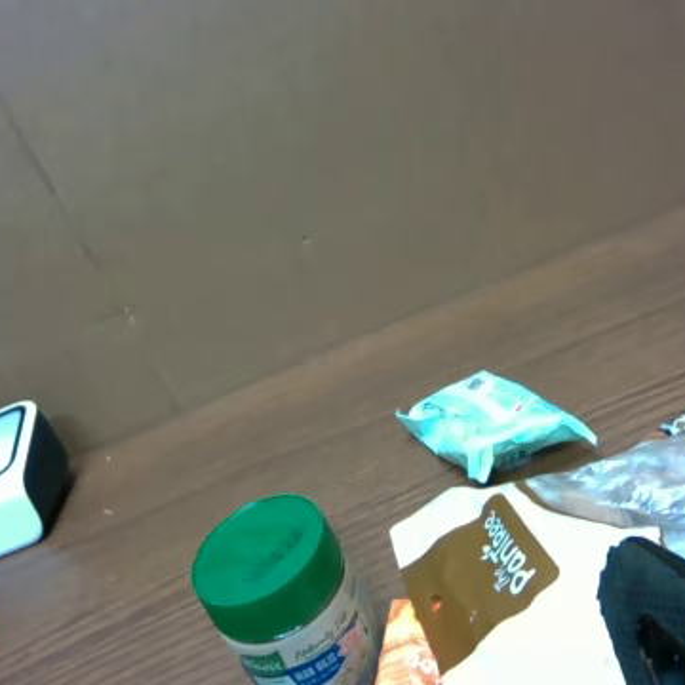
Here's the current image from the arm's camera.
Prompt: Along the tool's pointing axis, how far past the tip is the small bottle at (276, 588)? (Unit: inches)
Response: 5 inches

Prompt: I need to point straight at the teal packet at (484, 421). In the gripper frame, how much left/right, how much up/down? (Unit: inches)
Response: right 4 inches and down 5 inches

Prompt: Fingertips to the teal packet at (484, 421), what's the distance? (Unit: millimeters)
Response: 314 millimeters

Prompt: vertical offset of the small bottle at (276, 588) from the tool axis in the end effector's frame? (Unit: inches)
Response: down 5 inches

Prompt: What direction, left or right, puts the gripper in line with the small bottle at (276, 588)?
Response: left

